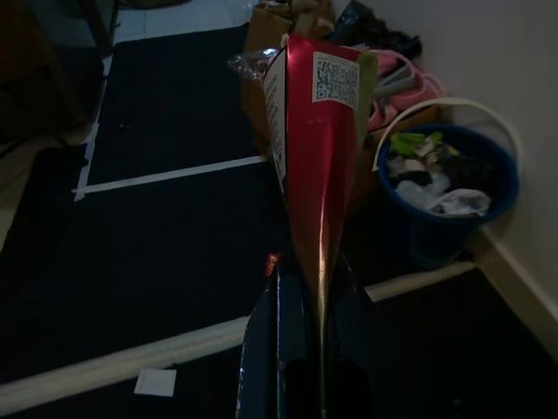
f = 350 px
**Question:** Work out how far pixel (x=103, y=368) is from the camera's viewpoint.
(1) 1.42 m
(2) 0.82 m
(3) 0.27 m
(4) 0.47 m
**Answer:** 2

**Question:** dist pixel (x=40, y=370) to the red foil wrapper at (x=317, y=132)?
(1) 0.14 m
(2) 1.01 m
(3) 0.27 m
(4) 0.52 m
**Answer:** 2

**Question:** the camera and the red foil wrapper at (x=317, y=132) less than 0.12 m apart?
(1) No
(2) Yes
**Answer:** 2

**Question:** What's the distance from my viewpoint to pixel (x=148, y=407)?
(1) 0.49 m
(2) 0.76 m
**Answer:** 2

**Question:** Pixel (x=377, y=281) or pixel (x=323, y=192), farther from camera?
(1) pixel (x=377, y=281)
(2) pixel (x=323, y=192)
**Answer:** 1

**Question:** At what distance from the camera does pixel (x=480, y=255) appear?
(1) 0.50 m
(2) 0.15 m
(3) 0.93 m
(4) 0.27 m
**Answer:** 3

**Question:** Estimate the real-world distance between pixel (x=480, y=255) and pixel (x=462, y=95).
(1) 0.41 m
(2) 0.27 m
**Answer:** 1

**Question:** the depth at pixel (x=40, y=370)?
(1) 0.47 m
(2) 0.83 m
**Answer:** 2

